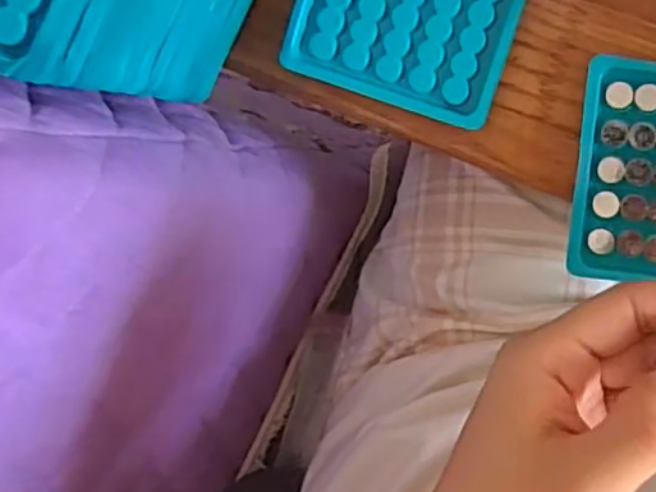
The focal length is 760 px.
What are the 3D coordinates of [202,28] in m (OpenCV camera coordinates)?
(-0.050, -0.092, 0.330)

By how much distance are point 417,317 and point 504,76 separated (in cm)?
12.5

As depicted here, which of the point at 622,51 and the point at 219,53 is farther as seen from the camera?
the point at 219,53

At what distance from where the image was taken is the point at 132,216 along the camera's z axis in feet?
0.979

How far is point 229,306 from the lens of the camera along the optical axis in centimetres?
36.8

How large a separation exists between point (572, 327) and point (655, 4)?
0.165 meters

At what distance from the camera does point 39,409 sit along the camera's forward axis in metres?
0.300

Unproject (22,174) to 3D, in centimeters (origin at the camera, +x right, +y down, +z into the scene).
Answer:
(-9.1, -2.3, 25.8)

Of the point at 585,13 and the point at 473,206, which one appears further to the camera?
the point at 473,206

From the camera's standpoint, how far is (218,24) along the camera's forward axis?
337 millimetres

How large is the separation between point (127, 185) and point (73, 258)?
0.032 metres

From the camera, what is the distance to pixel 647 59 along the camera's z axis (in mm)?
298

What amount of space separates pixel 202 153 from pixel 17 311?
105mm

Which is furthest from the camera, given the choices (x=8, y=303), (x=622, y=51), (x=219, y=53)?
(x=219, y=53)

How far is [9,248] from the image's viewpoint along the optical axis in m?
0.259

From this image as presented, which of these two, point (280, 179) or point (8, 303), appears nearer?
point (8, 303)

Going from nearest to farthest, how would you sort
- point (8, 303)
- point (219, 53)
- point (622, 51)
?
point (8, 303) < point (622, 51) < point (219, 53)

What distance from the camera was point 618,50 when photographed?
303mm

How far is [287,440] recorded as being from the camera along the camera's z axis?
483mm

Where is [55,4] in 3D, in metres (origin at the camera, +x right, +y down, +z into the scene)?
(-0.083, -0.077, 0.259)

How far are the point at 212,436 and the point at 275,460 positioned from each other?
7.0 centimetres

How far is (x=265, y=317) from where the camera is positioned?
40.8cm

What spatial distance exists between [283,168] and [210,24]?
89 millimetres
